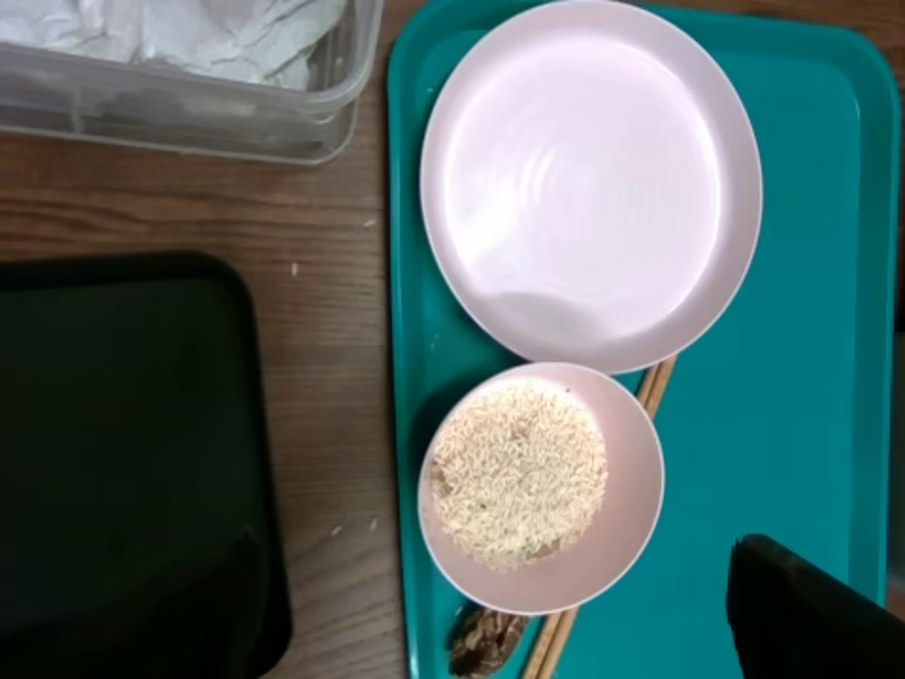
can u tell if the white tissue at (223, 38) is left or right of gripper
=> left
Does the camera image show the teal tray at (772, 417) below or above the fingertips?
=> above
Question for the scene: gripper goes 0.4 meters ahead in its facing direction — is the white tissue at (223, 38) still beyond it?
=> no
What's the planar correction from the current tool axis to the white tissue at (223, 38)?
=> 111 millimeters left and 74 millimeters up
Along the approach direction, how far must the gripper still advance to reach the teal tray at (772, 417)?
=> 242 millimeters
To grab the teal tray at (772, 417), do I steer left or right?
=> right
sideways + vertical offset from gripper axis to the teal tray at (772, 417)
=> 166 millimeters right and 133 millimeters down
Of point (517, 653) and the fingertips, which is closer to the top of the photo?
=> the fingertips
